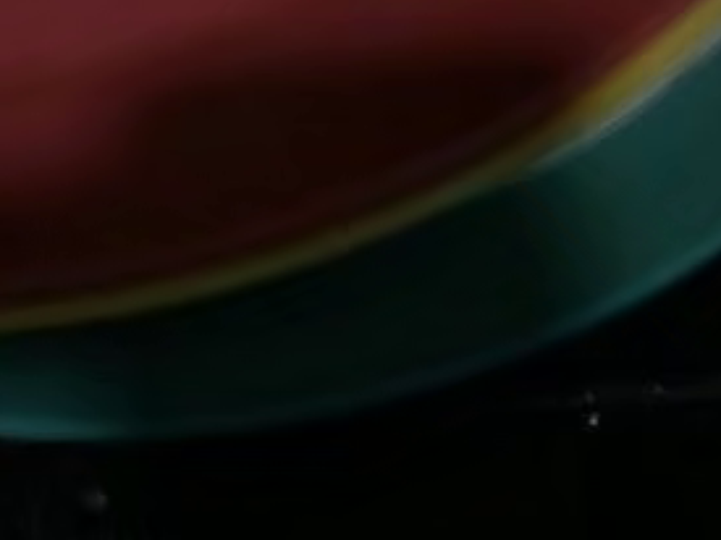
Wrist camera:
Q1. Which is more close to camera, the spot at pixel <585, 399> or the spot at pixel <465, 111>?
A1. spot at pixel <465, 111>

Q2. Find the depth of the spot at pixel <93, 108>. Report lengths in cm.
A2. 9.6

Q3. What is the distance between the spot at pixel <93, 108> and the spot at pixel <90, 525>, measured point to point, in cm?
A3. 4.1

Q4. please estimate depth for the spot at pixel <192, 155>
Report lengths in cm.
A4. 9.1

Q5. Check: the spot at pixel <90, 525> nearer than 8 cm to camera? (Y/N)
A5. N.

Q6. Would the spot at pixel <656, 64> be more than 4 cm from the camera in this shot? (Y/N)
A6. Y.

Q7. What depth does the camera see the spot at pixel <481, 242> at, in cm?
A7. 9.1

